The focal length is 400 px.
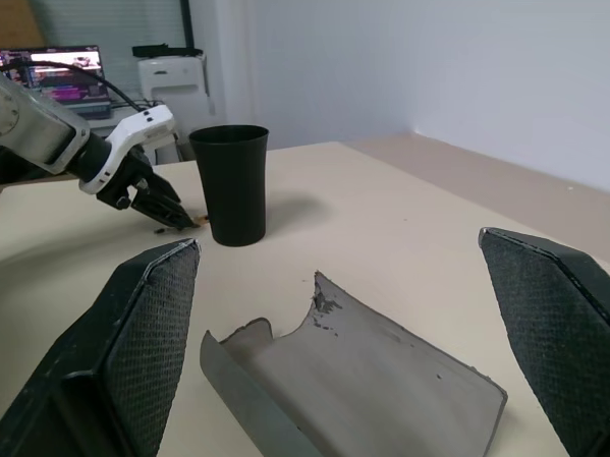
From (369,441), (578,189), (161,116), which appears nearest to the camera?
(369,441)

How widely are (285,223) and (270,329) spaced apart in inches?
8.10

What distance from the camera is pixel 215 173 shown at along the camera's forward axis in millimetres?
398

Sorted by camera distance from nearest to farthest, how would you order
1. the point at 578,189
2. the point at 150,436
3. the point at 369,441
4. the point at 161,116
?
the point at 150,436, the point at 369,441, the point at 161,116, the point at 578,189

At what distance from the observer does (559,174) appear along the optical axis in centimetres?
63.3

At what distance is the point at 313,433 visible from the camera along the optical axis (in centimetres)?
22.6

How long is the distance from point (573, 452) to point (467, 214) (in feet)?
1.525

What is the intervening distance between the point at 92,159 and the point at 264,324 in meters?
0.246

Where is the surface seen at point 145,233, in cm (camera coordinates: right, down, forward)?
(-18.6, 0.5, 46.7)

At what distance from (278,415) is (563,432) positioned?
0.163 metres

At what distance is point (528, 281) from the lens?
0.081 m

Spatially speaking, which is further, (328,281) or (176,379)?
(328,281)

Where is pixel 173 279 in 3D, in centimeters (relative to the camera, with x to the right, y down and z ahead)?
(-2.7, 1.0, 8.3)

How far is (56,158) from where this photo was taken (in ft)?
1.237

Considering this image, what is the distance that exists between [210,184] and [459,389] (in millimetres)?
289

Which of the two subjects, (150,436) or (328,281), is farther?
(328,281)

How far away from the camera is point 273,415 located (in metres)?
0.212

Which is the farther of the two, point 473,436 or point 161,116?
point 161,116

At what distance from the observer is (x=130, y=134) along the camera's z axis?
0.392 meters

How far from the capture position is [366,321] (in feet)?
0.977

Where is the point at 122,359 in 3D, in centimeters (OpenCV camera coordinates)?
(-2.8, 2.0, 6.0)

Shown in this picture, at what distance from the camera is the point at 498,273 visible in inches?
3.67
